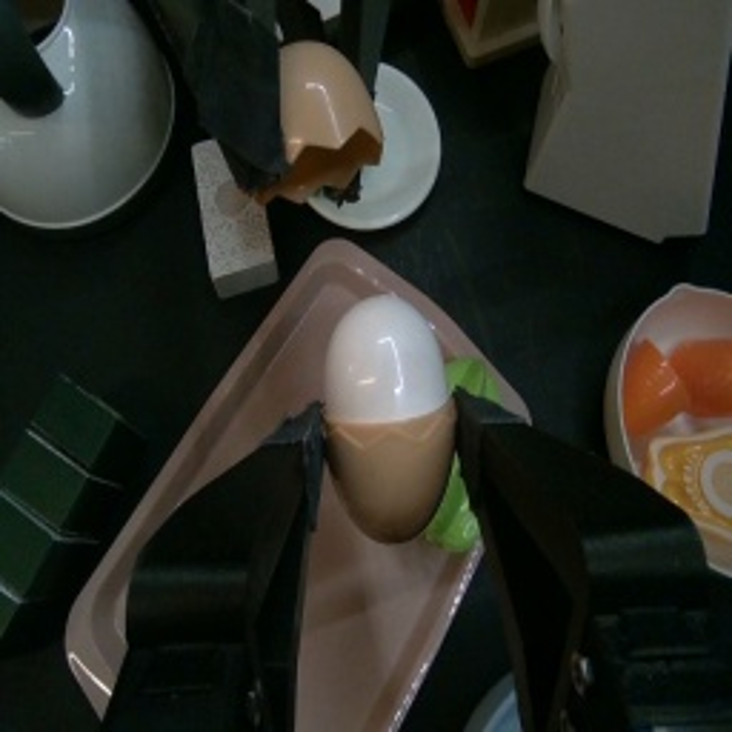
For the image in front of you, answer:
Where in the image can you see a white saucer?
(410, 158)

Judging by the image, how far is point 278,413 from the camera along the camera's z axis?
9.97 inches

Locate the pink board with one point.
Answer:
(355,607)
